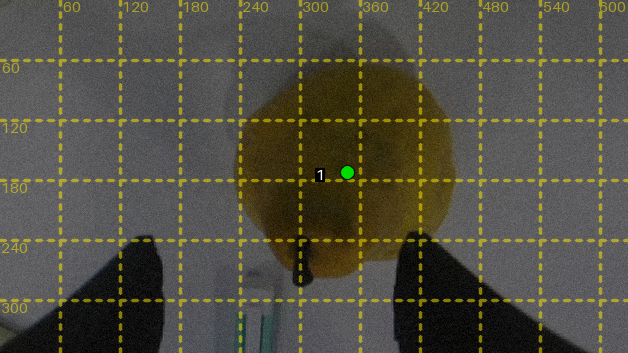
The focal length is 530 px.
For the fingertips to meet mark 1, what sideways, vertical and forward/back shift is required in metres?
right: 0.020 m, up: 0.004 m, forward: 0.028 m
